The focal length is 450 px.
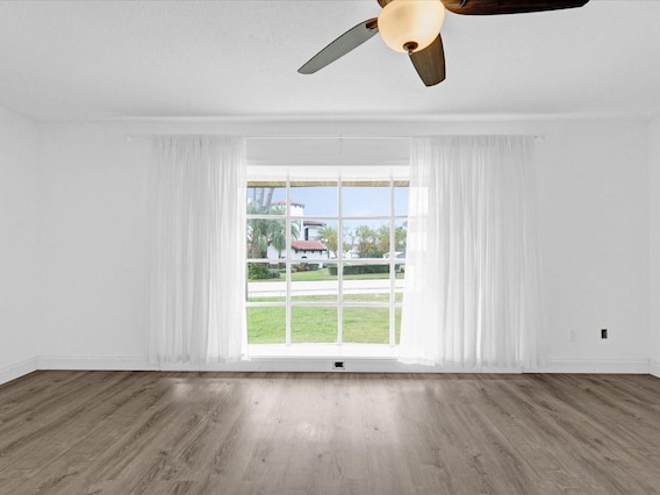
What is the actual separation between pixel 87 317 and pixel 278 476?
10.2 ft

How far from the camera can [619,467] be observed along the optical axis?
2551 millimetres

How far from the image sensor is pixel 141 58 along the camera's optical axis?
10.2 feet

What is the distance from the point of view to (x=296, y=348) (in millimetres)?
4900

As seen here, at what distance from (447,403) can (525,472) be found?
1.11 metres

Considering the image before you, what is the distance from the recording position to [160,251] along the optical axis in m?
4.47

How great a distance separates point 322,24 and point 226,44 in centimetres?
68

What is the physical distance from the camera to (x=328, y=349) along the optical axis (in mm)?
4899

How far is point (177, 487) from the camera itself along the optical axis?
2366mm

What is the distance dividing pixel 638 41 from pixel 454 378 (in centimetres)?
304

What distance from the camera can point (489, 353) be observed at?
14.2ft

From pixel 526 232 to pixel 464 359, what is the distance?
1379 millimetres

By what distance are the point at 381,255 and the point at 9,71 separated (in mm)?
4208

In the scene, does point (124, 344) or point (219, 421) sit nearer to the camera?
point (219, 421)

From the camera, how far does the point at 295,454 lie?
108 inches

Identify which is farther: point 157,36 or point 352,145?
point 352,145

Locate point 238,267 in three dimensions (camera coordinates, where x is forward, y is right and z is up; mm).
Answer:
(4434, -896, -200)

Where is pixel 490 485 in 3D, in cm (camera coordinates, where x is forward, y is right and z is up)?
(237, 85, -126)

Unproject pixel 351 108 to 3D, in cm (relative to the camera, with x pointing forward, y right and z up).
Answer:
(414, 20, 128)

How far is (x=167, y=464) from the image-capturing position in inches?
103

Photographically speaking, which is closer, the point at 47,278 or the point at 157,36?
the point at 157,36
